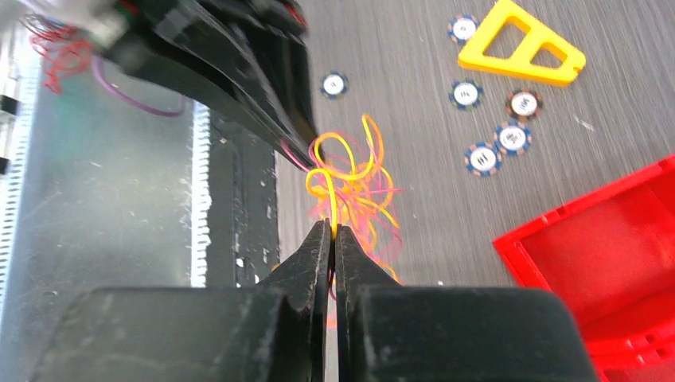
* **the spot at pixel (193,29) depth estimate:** 14.6cm
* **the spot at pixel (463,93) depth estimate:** 42.3cm
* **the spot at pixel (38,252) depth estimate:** 53.7cm
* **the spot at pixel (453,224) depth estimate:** 39.4cm
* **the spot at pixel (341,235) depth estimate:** 12.5cm
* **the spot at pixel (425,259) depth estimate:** 39.3cm
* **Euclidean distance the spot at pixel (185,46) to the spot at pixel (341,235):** 11.0cm
